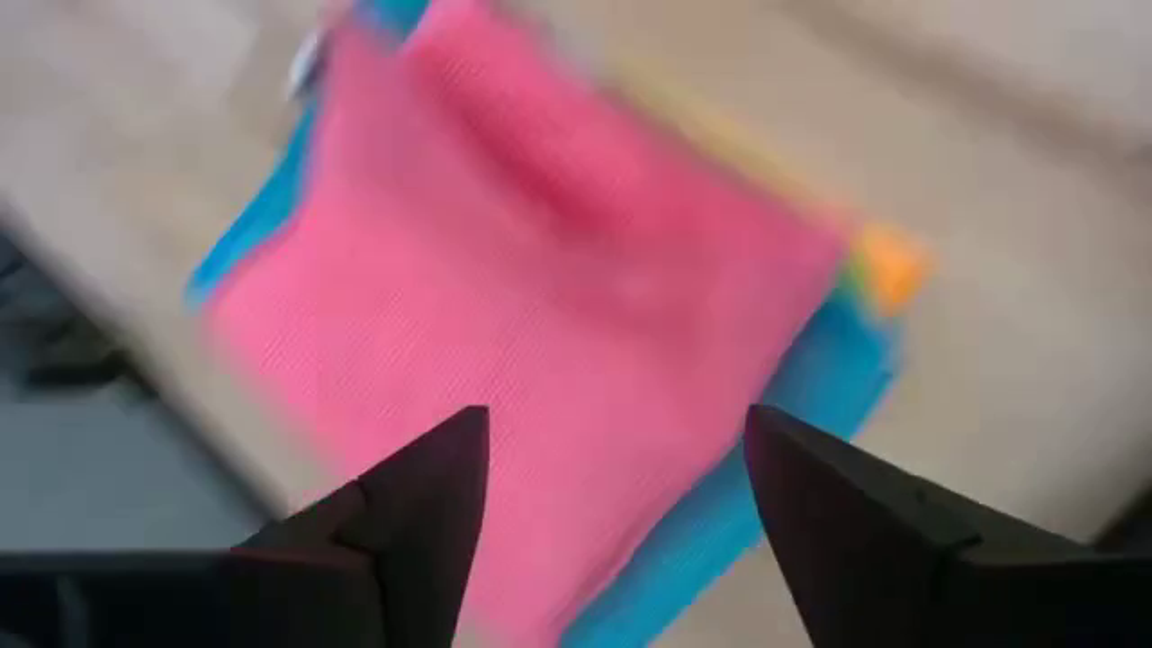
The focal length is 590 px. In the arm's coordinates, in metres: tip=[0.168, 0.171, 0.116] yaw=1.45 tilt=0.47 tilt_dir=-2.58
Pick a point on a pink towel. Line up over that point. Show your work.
Pink towel: at (522, 263)
Where the gripper would land: (666, 397)
Gap right in the picture: about -0.045 m
Gap up in the picture: about 0.037 m
Picture right, in the arm's axes = (cos(yaw), sin(yaw)) = (cos(1.45), sin(1.45)) = (0.121, 0.993)
Picture up, in the arm's axes = (-sin(yaw), cos(yaw)) = (-0.993, 0.121)
Move = gap right * picture right + gap up * picture up = -0.045 * (0.121, 0.993) + 0.037 * (-0.993, 0.121) = (-0.042, -0.040) m
New position = tip + move = (0.168, 0.171) + (-0.042, -0.040) = (0.126, 0.131) m
Length of the move = sqrt((-0.042)^2 + (-0.040)^2) = 0.058 m
Lined up before the move (within 0.02 m)? 0.058 >= 0.02, so no
